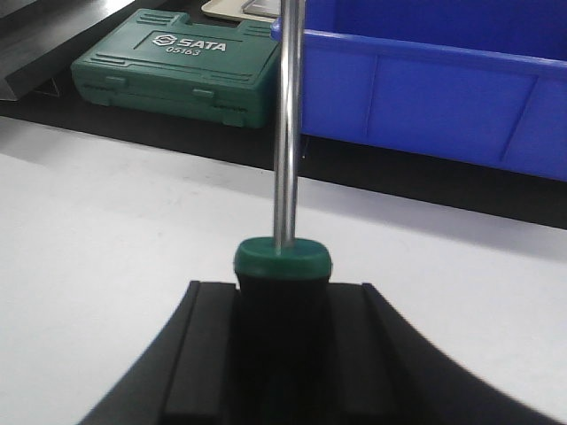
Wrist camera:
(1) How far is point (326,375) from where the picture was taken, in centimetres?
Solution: Approximately 9.3 cm
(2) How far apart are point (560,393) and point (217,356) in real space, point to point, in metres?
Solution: Approximately 0.479 m
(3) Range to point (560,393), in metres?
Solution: Approximately 0.434 m
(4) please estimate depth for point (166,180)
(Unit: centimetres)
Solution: Approximately 67.7 cm
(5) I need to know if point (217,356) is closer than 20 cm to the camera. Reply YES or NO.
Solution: YES
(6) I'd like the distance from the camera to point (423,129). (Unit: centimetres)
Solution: Approximately 61.3 cm
